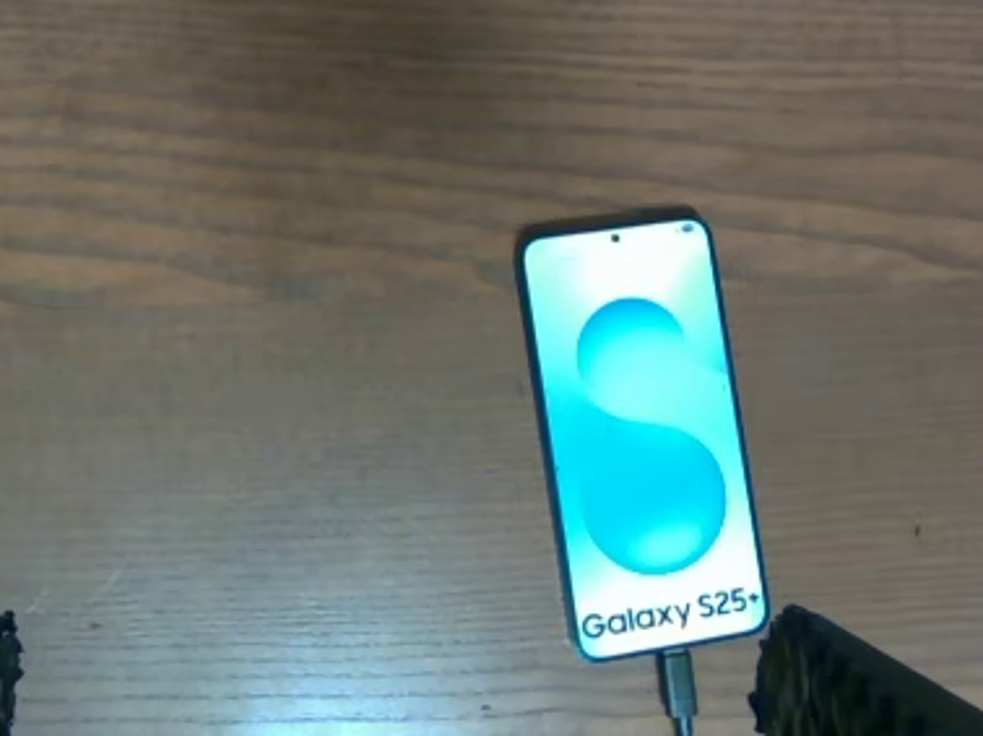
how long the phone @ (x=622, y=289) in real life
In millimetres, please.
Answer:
about 161 mm
